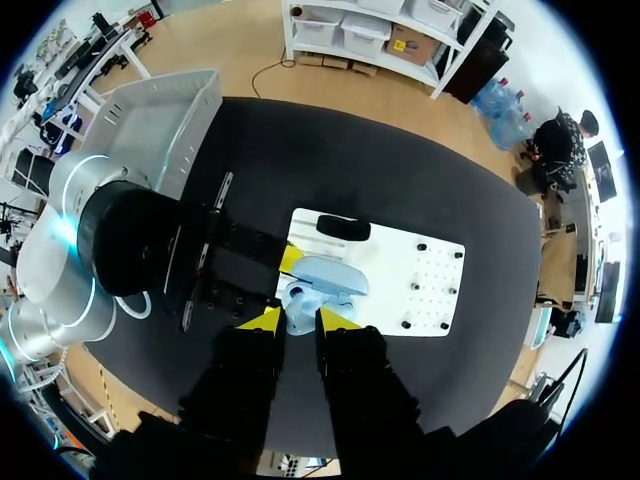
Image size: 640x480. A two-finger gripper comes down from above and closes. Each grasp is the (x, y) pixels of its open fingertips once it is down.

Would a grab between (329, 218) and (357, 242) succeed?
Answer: No

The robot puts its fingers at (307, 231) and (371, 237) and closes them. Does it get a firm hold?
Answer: Yes

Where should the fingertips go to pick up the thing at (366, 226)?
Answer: [[337, 248], [343, 213]]

